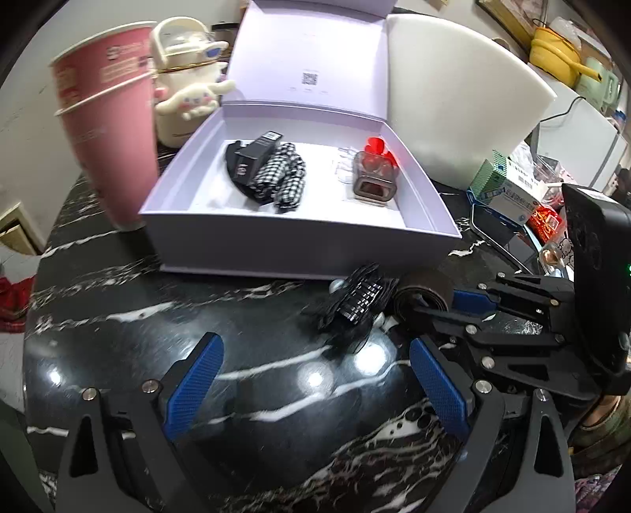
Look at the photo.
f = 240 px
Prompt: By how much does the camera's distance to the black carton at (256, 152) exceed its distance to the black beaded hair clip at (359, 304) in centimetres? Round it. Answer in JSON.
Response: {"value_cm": 4}

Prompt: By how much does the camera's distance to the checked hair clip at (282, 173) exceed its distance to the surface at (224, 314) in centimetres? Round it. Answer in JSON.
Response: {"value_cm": 5}

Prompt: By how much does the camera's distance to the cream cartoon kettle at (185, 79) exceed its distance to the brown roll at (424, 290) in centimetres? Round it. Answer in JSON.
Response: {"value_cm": 4}

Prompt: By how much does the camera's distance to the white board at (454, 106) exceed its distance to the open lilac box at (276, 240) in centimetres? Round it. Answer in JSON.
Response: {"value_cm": 9}

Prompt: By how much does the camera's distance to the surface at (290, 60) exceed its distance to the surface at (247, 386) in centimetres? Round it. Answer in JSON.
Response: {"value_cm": 11}

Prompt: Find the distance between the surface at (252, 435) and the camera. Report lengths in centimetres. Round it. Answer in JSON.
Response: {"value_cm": 11}

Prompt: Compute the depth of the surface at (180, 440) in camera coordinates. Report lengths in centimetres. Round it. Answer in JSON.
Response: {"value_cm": 10}

